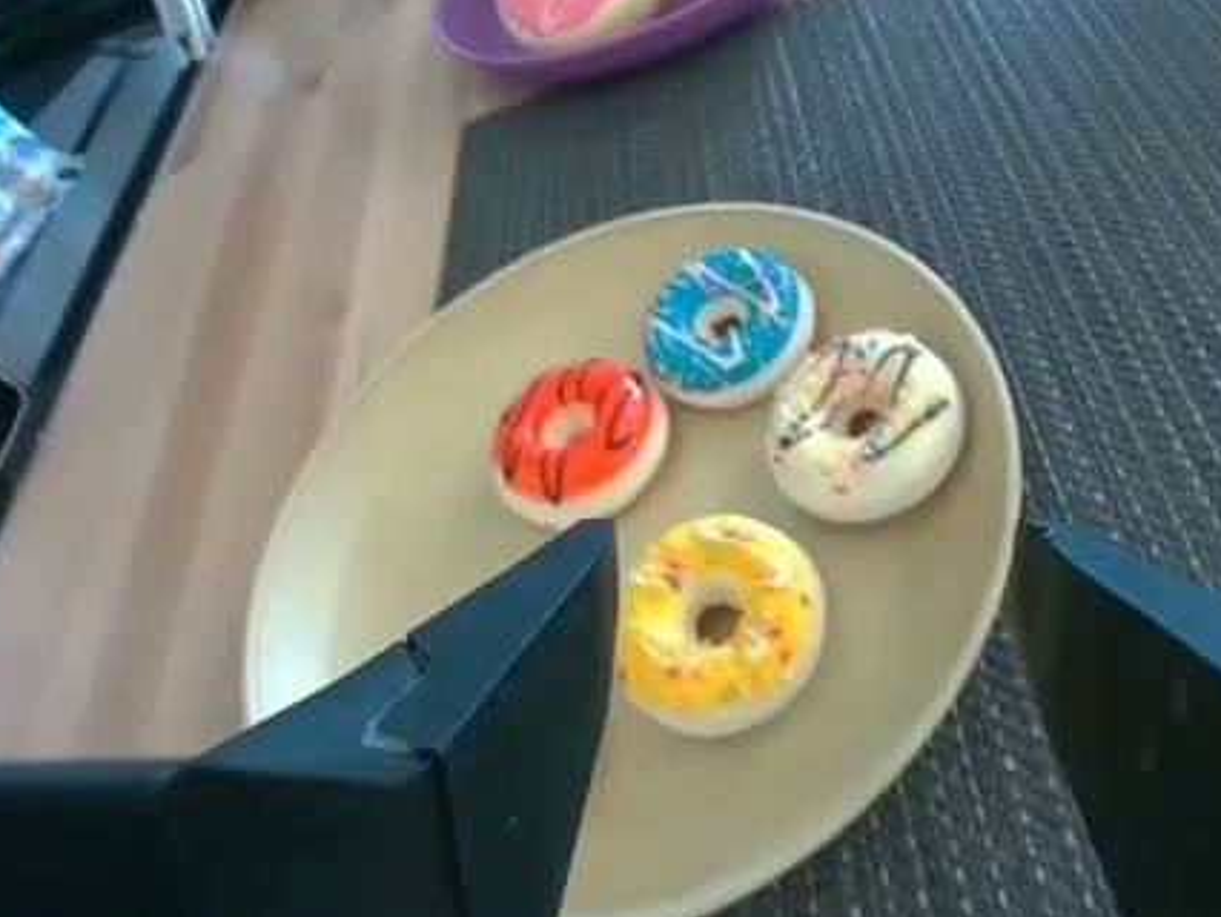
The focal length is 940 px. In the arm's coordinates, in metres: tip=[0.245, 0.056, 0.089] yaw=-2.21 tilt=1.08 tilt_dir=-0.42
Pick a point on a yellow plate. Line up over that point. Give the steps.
Yellow plate: pixel (382, 614)
Where the gripper would land: (985, 813)
Gap right in the picture ≈ -0.147 m
Gap up in the picture ≈ 0.060 m
Picture right, in the arm's axes = (cos(yaw), sin(yaw)) = (cos(-2.21), sin(-2.21)) = (-0.597, -0.803)
Picture up, in the arm's axes = (-sin(yaw), cos(yaw)) = (0.803, -0.597)
Move = gap right · picture right + gap up · picture up = -0.147 · (-0.597, -0.803) + 0.060 · (0.803, -0.597) = (0.136, 0.082) m
Goal = tip + move = (0.245, 0.056) + (0.136, 0.082) = (0.381, 0.138) m
Length of the move = √(0.136² + 0.082²) = 0.159 m
Lined up before the move (within 0.02 m)? 0.159 ≥ 0.02, so no
